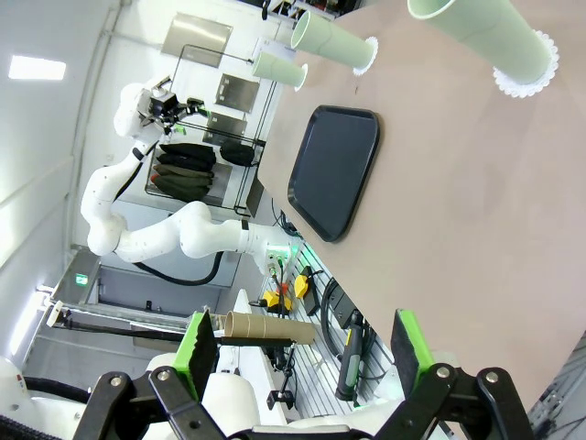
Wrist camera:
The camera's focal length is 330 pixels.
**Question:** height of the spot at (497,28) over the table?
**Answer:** Approx. 9.9 cm.

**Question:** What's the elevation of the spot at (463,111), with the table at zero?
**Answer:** Approx. 0.0 cm.

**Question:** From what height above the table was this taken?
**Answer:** Approx. 32.6 cm.

